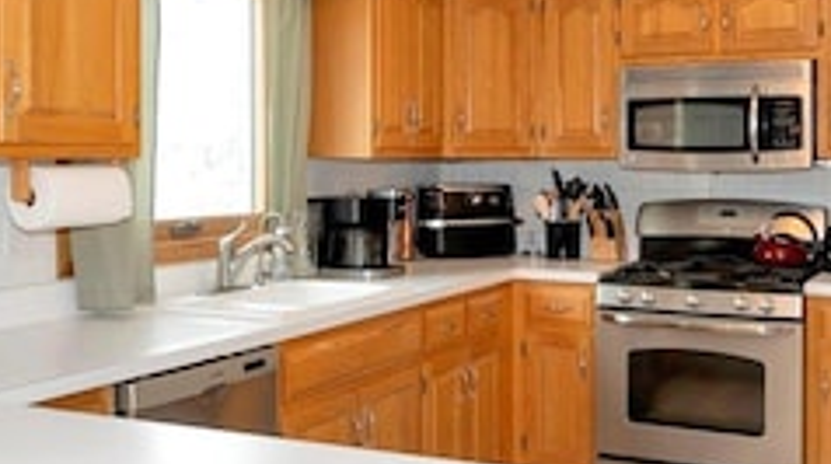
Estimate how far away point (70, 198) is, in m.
2.807
